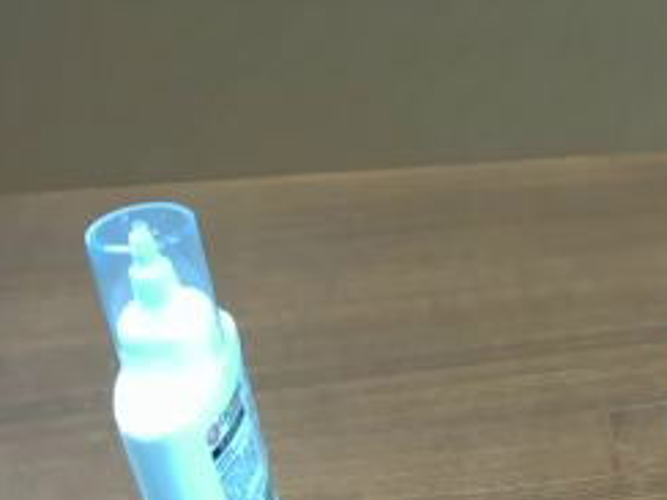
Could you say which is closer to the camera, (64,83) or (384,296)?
(384,296)

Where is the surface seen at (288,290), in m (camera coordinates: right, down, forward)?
(-0.022, 0.022, 0.498)

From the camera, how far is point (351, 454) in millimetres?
372

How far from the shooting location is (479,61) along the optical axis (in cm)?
58.0

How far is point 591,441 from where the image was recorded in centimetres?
35.4

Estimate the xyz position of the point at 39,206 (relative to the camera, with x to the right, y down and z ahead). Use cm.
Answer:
(-18.8, -2.8, 63.9)

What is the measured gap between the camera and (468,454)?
0.359 metres

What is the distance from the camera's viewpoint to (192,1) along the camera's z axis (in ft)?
1.904

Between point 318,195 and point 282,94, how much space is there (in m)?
0.070

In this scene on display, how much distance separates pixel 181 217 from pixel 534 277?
25.6 centimetres

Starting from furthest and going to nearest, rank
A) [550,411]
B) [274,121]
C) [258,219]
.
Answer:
[274,121]
[258,219]
[550,411]

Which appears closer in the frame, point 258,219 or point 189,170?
point 258,219

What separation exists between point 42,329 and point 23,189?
0.189 meters

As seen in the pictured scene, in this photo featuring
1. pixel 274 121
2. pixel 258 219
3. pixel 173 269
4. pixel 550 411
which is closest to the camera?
pixel 173 269

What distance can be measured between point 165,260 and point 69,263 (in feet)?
1.045

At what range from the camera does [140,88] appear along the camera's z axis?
0.613m

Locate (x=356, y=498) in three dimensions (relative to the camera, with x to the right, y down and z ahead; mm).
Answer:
(10, 96, 348)

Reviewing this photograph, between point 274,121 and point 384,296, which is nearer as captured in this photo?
point 384,296

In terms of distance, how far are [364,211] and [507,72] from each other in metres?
0.133

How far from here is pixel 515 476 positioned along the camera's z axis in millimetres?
343

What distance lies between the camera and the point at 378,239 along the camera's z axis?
53.5 centimetres

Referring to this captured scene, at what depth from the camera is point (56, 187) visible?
655 millimetres

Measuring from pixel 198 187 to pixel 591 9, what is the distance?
0.289m
